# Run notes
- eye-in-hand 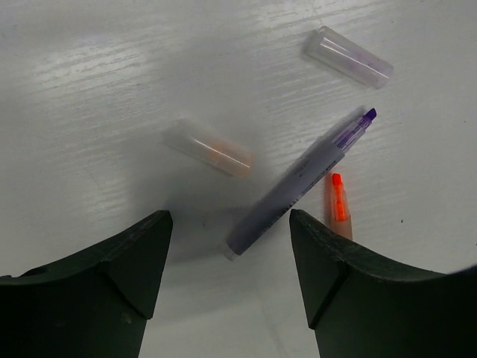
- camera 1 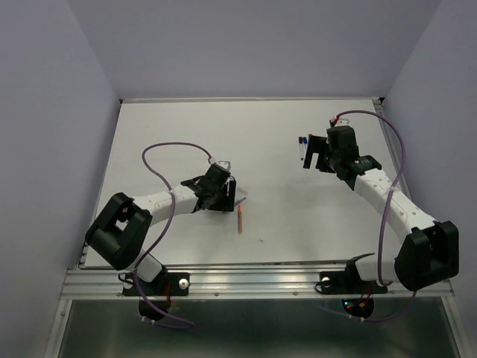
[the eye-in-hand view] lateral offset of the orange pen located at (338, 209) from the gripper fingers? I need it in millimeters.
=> About 60 millimetres to the right, I think.
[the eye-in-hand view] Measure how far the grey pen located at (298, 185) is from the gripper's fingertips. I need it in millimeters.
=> Approximately 39 millimetres.
